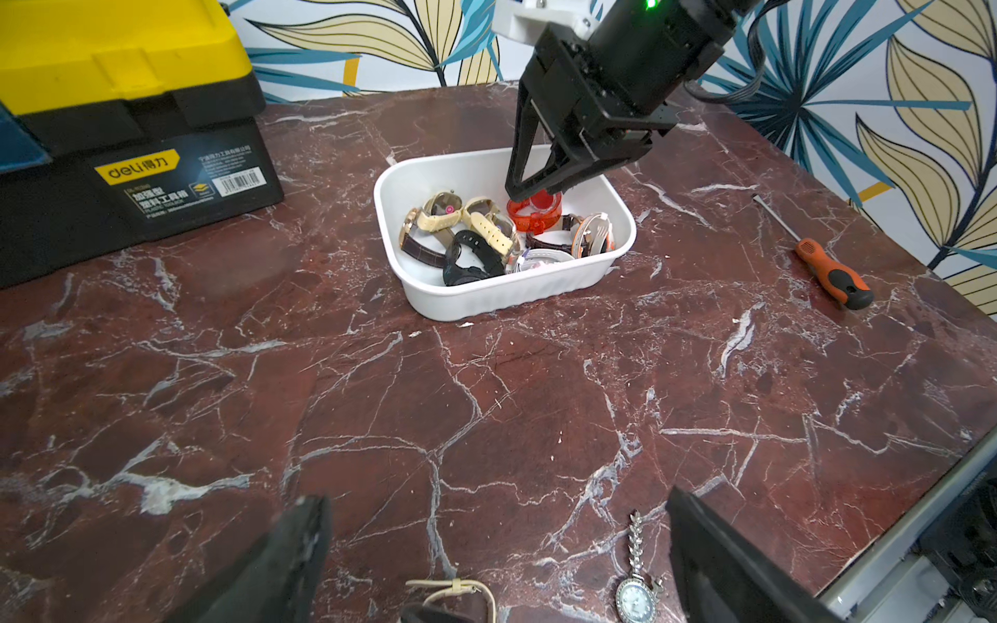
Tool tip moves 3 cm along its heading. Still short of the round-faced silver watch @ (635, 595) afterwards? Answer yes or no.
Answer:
Yes.
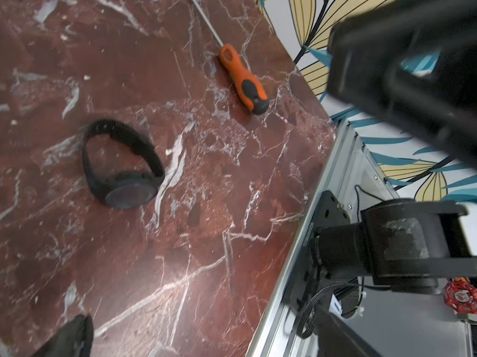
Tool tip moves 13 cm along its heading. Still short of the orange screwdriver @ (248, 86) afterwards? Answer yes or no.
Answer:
Yes.
